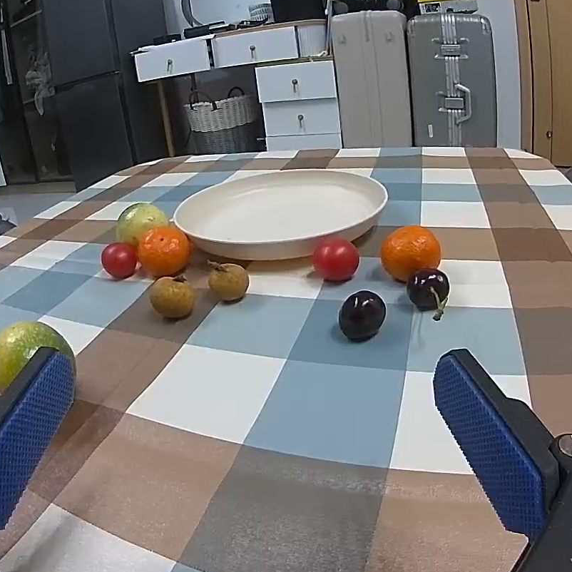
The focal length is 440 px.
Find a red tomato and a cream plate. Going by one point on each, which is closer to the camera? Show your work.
Red tomato: pixel (334, 257), depth ~ 29.2 cm
Cream plate: pixel (267, 216), depth ~ 43.1 cm
Comparison: 29.2 < 43.1
Answer: red tomato
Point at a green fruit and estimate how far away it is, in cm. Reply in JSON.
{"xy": [13, 348], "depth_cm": 19.1}
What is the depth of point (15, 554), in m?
0.122
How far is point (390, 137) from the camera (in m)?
1.715
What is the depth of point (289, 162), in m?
0.634
